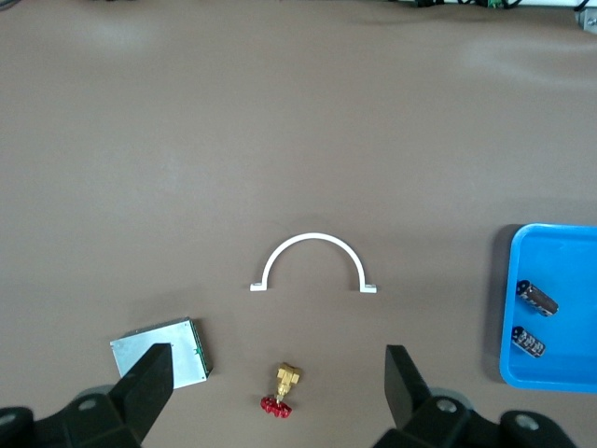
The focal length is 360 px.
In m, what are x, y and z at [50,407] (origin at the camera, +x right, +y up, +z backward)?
(-0.418, -0.299, -0.598)

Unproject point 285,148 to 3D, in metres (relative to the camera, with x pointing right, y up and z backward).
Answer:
(-0.025, 0.127, -0.580)

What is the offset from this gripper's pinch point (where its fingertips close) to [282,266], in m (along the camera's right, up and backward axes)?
(-0.021, 0.000, -0.425)

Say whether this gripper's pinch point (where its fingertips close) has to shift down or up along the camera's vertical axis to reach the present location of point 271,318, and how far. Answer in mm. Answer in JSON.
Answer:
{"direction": "down", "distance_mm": 86}

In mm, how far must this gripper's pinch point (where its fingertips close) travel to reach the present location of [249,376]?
477

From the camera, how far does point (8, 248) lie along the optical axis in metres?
0.58

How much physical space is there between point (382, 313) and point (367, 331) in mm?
39

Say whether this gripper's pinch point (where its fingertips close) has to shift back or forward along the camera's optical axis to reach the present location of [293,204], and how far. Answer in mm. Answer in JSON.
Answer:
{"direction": "forward", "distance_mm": 420}

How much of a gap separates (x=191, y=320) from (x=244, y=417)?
18.6cm

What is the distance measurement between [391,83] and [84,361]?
0.68m

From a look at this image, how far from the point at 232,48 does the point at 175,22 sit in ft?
0.32

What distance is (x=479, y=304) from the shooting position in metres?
0.59

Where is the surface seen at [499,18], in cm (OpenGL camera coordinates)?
(31.6, 33.4, -57.1)

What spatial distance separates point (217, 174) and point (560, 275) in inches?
22.97

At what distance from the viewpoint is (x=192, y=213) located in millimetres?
585

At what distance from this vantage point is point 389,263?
0.59m

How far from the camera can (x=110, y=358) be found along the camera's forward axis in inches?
23.43

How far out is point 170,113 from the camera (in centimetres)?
57.7

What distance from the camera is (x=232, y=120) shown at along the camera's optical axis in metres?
0.58

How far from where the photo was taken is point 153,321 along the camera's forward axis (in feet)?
1.95

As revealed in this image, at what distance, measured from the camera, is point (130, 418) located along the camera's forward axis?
0.12 meters

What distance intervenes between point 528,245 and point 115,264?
2.219 ft
